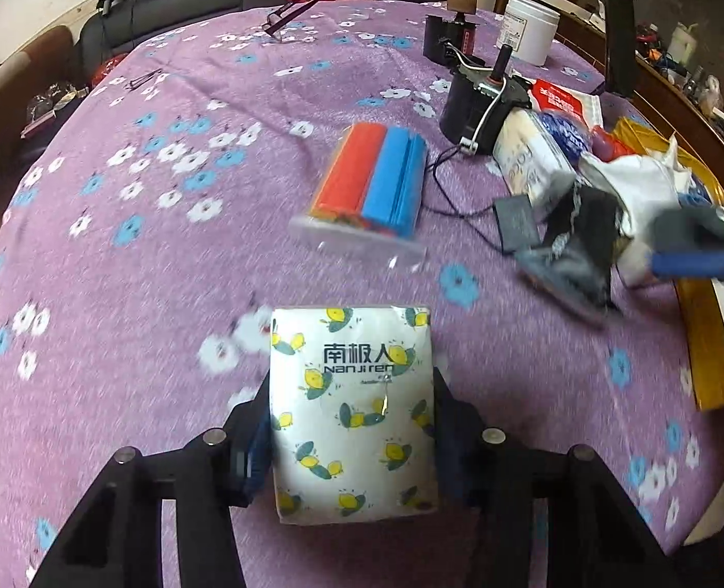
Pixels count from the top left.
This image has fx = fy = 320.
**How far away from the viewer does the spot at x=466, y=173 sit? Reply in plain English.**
The distance from the camera to the spot at x=466, y=173 is 0.190 meters.

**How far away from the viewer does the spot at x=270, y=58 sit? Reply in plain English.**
The distance from the camera to the spot at x=270, y=58 is 0.271 meters.

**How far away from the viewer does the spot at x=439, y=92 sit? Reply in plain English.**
The distance from the camera to the spot at x=439, y=92 is 0.238 meters.

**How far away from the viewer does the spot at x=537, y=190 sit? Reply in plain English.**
The distance from the camera to the spot at x=537, y=190 is 0.152 meters.

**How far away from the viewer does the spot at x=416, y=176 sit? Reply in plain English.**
The distance from the camera to the spot at x=416, y=176 is 0.168 meters.

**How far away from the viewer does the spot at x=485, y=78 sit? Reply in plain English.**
The distance from the camera to the spot at x=485, y=78 is 0.166 meters.

